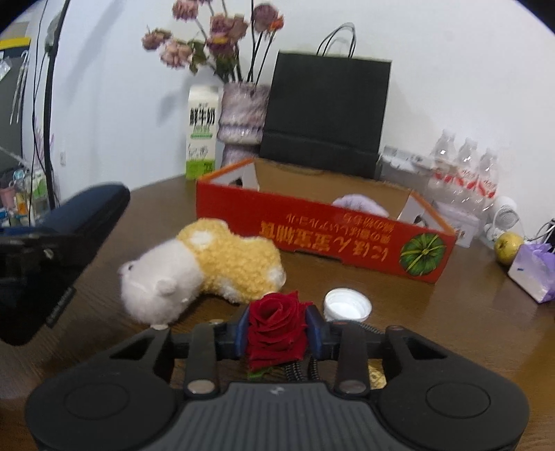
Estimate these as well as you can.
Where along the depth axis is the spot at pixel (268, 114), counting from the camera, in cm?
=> around 51 cm
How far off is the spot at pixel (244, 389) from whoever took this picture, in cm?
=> around 5 cm
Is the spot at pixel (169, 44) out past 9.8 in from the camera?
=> yes
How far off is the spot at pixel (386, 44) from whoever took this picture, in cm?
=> around 43 cm
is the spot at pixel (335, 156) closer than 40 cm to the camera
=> no
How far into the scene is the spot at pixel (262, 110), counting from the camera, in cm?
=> around 52 cm
